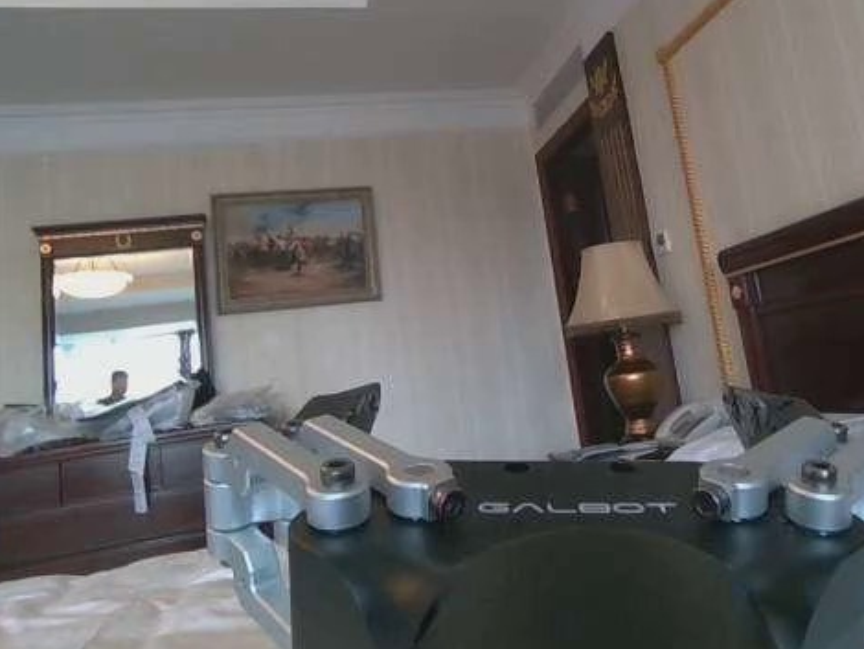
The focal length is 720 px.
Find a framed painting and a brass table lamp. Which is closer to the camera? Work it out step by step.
Framed painting: pixel (291, 247), depth ≈ 372.0 cm
Brass table lamp: pixel (622, 296), depth ≈ 261.5 cm
Comparison: 261.5 < 372.0
Closer: brass table lamp
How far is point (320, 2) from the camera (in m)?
2.992
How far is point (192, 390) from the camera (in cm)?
311.1
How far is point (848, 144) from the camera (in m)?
1.849
